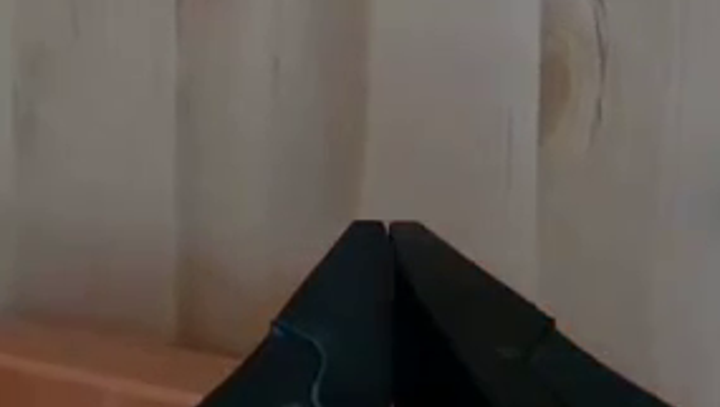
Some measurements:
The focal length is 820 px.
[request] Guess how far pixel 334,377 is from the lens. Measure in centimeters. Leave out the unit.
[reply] 6.7
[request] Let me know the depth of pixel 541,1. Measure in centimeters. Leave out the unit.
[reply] 19.8
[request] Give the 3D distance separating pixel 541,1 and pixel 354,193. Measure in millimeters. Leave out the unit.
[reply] 65
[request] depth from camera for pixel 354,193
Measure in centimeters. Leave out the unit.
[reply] 20.9
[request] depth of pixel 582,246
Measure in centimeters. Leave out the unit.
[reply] 20.6
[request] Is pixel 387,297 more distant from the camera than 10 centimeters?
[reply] No.
